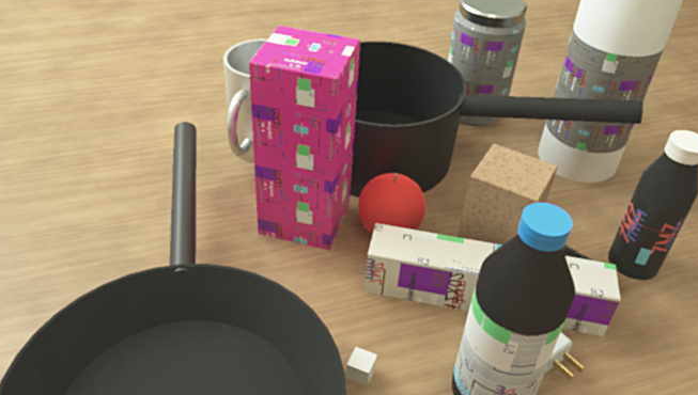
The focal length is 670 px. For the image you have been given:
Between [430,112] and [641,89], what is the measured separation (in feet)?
0.749

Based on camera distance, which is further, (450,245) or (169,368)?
(450,245)

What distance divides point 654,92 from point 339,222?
504 mm

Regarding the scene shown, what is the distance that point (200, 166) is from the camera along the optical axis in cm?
72.5

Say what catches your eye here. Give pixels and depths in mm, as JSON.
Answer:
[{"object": "box", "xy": [502, 194], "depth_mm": 575}, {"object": "pot", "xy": [429, 94], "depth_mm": 774}, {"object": "cube", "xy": [361, 366], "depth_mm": 519}, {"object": "bottle", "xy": [515, 318], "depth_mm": 429}]

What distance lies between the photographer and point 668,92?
0.891 meters

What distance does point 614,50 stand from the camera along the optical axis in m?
0.636

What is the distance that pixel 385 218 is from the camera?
2.019 ft

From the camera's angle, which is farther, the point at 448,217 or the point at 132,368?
the point at 448,217

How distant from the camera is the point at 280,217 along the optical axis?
2.053 ft

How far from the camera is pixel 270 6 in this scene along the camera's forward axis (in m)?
1.029

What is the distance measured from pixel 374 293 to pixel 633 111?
0.295m

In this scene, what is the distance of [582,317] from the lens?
0.566 meters

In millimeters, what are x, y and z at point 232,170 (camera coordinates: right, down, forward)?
(-126, -29, 722)

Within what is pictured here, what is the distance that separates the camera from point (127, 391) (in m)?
0.508

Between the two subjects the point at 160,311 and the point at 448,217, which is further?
the point at 448,217

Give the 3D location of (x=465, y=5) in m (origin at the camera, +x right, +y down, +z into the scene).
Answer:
(0.127, -0.209, 0.730)

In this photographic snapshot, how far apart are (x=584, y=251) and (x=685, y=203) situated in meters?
0.113
